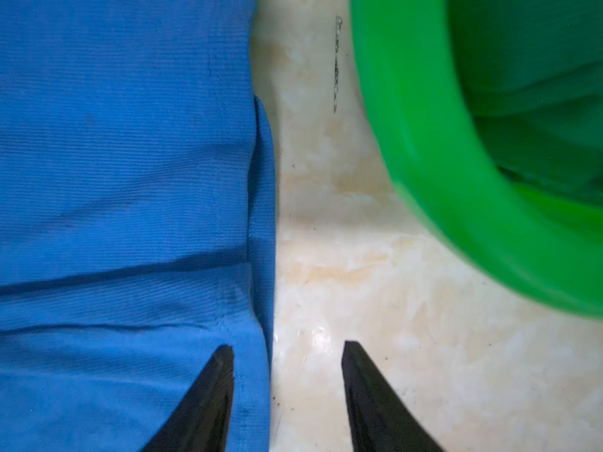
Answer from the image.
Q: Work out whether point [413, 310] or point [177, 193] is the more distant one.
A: point [413, 310]
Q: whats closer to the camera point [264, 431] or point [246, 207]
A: point [246, 207]
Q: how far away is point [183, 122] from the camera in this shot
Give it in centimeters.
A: 11.7 cm
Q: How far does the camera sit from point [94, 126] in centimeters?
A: 11.3 cm
